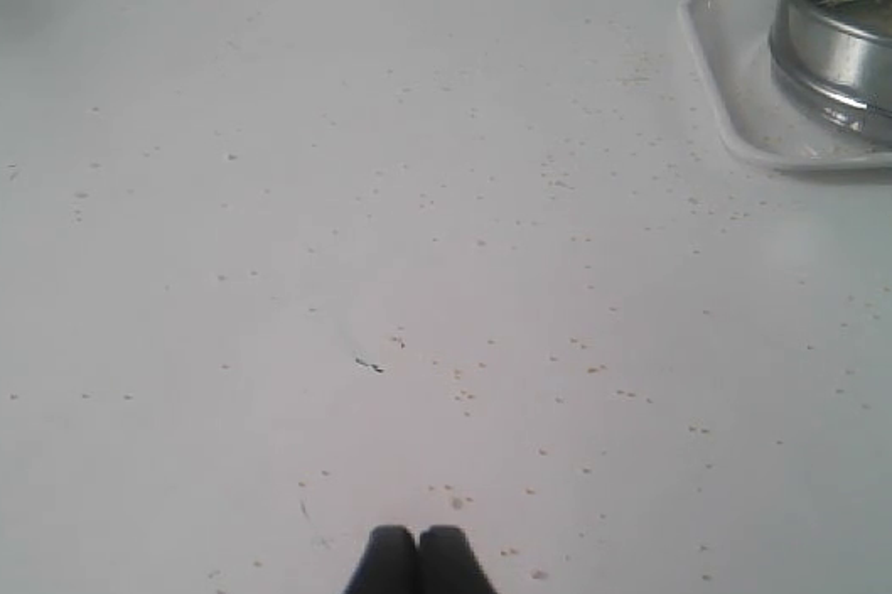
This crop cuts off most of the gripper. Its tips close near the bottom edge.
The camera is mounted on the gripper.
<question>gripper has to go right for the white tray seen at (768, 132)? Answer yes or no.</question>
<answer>Yes.</answer>
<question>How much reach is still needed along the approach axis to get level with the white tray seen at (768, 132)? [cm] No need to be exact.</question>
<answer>32 cm.</answer>
